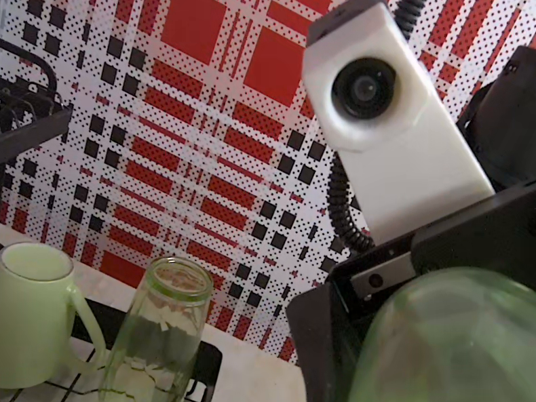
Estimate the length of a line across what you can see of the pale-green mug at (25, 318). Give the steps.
Actual size ≈ 12.3 cm
Edges: (8, 246), (40, 382)
Size in the image = √((40 − 8)² + (382 − 246)²) = 140 px
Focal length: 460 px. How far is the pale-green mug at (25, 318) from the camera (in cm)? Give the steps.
Distance from the camera = focal length × actual size / size in the image = 460 × 12.3 / 140 = 40.4 cm
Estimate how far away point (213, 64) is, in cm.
59.1
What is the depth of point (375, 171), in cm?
16.6
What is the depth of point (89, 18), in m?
0.587
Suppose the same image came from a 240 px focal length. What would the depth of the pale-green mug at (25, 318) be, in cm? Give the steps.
Distance from the camera = focal length × actual size / size in the image = 240 × 12.3 / 140 = 21.1 cm
